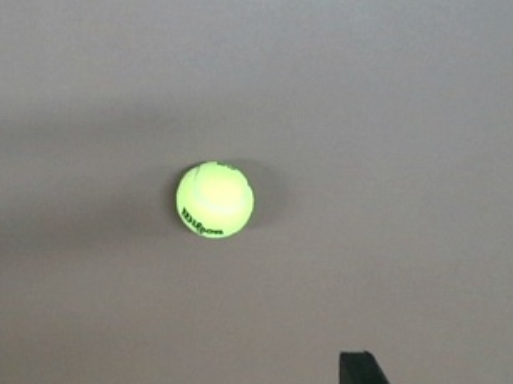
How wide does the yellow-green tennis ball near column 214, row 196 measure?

Around 2.6 inches, I'd say.

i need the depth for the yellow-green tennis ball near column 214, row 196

22.2 inches from the camera.

